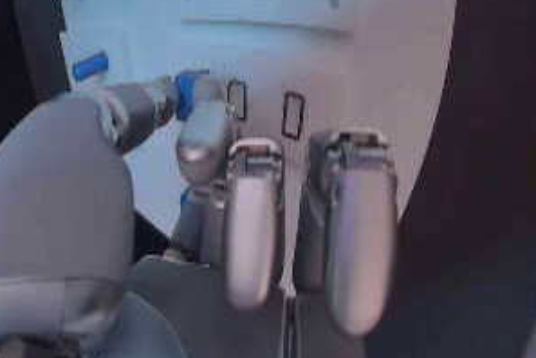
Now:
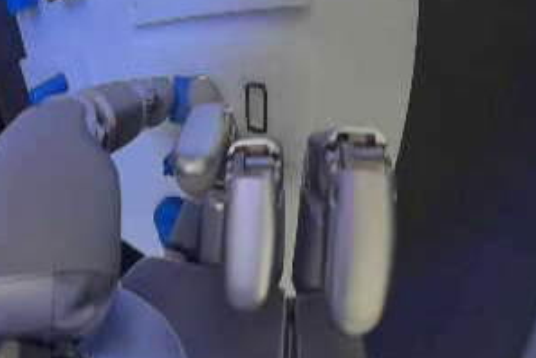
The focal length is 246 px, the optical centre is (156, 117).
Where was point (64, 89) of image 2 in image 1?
[103, 69]
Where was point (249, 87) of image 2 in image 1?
[289, 96]
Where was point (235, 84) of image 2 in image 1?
[276, 91]
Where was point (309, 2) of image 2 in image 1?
[352, 29]
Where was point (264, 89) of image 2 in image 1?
[302, 100]
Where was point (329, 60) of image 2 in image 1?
[364, 84]
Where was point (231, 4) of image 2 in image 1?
[281, 17]
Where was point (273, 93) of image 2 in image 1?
[311, 105]
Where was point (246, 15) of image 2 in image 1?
[293, 29]
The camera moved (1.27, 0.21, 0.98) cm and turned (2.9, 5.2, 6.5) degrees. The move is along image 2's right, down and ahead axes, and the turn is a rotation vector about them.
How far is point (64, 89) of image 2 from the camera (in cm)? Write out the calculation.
Match in image 1: (103, 69)
Lens distortion: too large to triangulate
Depth ≈ 23.9 cm
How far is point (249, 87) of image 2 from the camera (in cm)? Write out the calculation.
Match in image 1: (289, 96)
Lens distortion: too large to triangulate
Depth ≈ 12.8 cm
